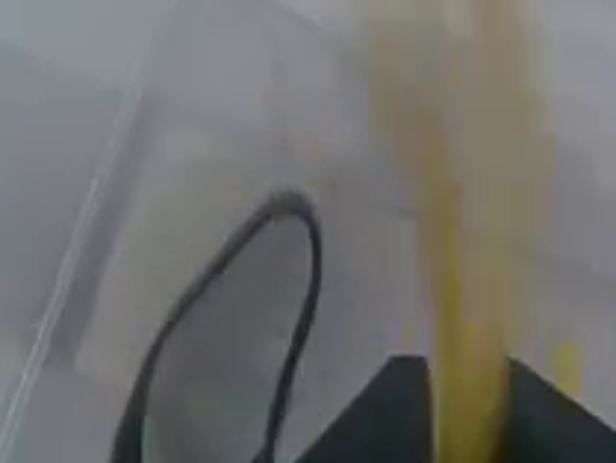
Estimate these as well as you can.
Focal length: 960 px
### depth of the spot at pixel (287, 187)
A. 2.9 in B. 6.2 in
B.

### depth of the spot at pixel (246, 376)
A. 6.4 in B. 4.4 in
A.

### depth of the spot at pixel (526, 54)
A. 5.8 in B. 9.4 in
A.

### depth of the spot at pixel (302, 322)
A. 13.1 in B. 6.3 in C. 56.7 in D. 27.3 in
B.

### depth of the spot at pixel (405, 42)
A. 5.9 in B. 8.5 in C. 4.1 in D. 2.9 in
A.

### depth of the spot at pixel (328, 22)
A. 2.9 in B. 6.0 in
B.

